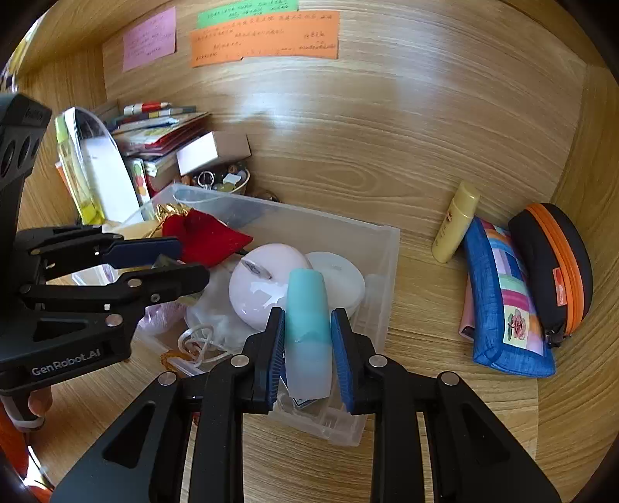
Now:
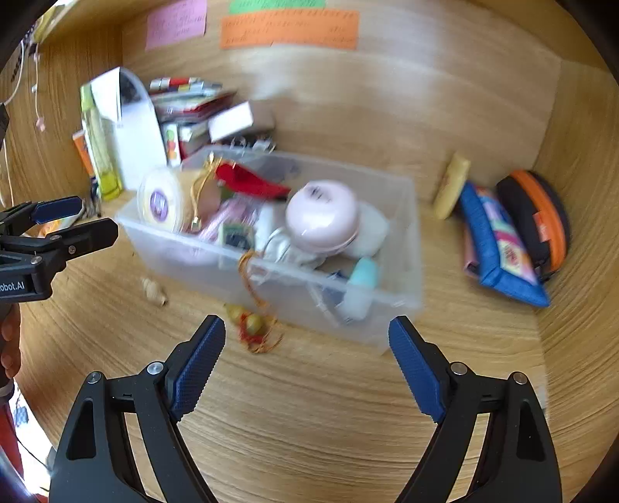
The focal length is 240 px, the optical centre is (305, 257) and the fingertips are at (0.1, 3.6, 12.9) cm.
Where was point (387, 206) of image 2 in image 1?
[367, 259]
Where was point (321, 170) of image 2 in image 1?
[290, 216]
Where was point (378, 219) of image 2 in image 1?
[353, 277]
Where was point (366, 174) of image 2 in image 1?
[342, 222]
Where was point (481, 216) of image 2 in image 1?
[486, 269]
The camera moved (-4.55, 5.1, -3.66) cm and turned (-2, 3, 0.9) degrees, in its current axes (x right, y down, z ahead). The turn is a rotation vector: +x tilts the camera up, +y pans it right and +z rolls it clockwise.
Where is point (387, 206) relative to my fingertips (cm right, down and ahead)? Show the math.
Same point in image 1: (367, 259)
Lens distortion: too large to triangulate
Depth: about 25.5 cm
Right of the camera: about 9.3 cm
Down from the camera: about -5.8 cm
From the fingertips = (right, down, depth) - fingertips = (9.3, -5.8, 25.5) - (0.1, 3.6, 12.9) = (9.2, -9.4, 12.6) cm
Is that point where the fingertips would close? no
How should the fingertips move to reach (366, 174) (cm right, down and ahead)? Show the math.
Same point in image 1: (342, 222)
Lens distortion: too large to triangulate
Depth: about 23.8 cm
Right of the camera: about 6.5 cm
Down from the camera: about -8.8 cm
From the fingertips = (right, down, depth) - fingertips = (6.5, -8.8, 23.8) - (0.1, 3.6, 12.9) = (6.4, -12.4, 10.9) cm
Is that point where the fingertips would close? no
